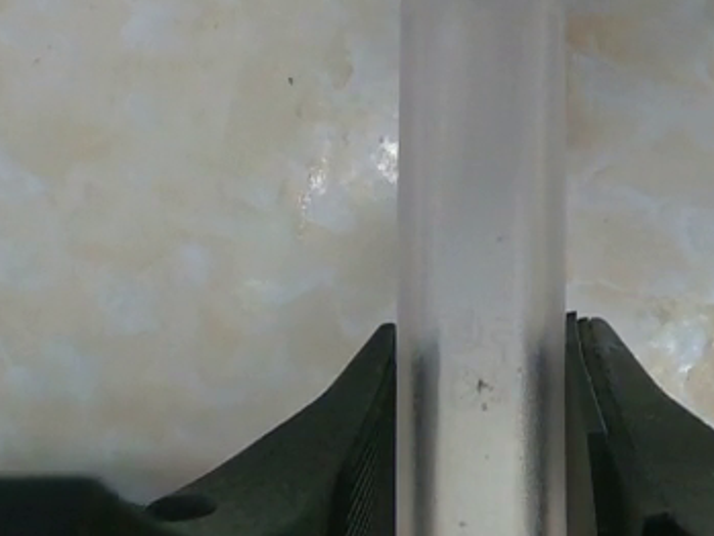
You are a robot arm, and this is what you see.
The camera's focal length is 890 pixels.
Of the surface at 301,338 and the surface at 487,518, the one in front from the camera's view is the surface at 487,518.
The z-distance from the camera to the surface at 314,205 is 21.2 cm.
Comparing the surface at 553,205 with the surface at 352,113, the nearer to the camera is the surface at 553,205.
